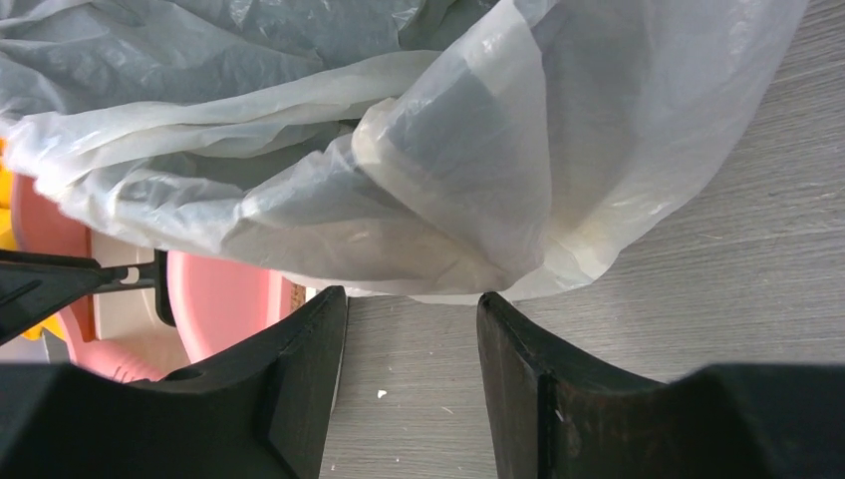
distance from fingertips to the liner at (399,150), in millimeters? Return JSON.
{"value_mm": 82}
